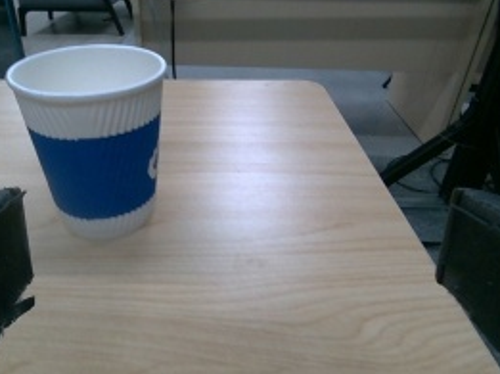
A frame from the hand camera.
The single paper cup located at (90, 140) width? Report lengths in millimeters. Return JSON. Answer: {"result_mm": 63}
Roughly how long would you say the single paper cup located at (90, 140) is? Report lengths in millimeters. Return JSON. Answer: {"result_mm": 110}
